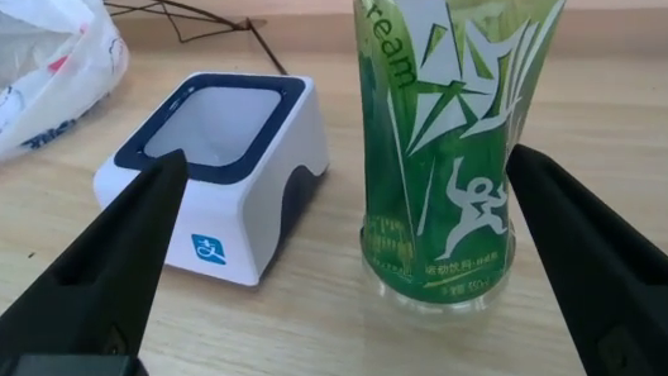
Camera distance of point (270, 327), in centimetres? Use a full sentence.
The distance from the camera to point (270, 327) is 20.5 cm.
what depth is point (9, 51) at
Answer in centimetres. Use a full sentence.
In this image, the depth of point (9, 51) is roughly 48.4 cm.
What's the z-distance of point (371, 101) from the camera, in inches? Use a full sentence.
The depth of point (371, 101) is 5.6 in.
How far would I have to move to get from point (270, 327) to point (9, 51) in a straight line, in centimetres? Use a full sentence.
Between point (270, 327) and point (9, 51), the distance is 51.8 cm.
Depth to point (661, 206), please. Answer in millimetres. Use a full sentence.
From the viewpoint of this photo, point (661, 206) is 239 mm away.
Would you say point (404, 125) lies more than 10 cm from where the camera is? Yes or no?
Yes.
